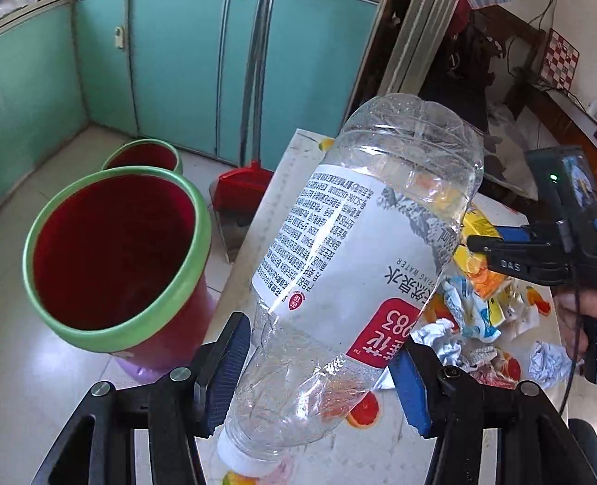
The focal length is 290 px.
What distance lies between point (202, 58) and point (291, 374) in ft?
3.08

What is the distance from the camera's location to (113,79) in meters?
0.86

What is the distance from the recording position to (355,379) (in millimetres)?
94

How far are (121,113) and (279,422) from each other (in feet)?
4.42

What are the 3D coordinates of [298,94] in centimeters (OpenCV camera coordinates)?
(-0.3, -42.6, 74.5)

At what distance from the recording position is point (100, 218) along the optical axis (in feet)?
1.15

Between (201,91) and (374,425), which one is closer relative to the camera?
(374,425)

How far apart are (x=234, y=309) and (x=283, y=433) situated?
18.8 centimetres

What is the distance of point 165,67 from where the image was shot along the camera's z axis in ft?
2.55

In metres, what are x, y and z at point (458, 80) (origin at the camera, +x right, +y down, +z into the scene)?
(0.616, -0.635, 0.848)

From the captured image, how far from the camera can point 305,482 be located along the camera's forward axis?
18.6 cm

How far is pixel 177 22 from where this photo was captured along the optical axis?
0.64m

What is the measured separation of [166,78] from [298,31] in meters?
0.52

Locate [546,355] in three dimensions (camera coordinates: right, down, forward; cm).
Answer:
(32.7, 15.2, 24.8)

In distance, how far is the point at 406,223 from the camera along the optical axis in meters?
0.09

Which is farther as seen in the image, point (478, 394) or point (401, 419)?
point (401, 419)

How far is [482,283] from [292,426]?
9.86 inches

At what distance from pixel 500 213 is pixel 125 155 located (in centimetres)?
96.3

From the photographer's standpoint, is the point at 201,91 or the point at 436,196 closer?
the point at 436,196

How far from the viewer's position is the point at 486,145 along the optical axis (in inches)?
24.83

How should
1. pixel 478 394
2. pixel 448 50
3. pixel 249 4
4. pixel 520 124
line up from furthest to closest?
pixel 520 124
pixel 448 50
pixel 249 4
pixel 478 394

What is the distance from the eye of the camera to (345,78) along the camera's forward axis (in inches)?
26.20

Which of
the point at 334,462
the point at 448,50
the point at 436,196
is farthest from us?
the point at 448,50
